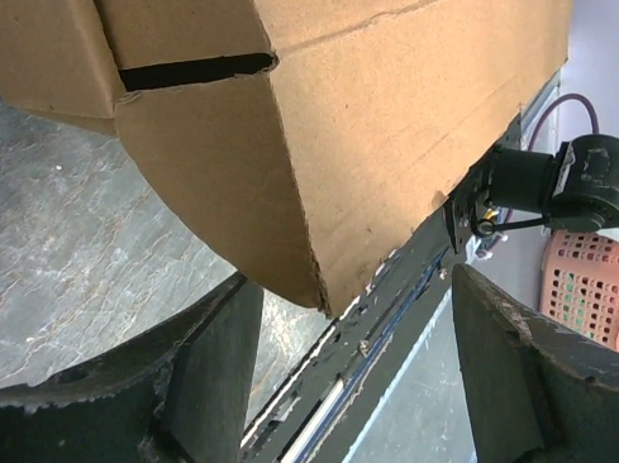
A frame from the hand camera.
I want to know how far the box at column 304, row 71 is from the camera.

It's about 3.8 inches away.

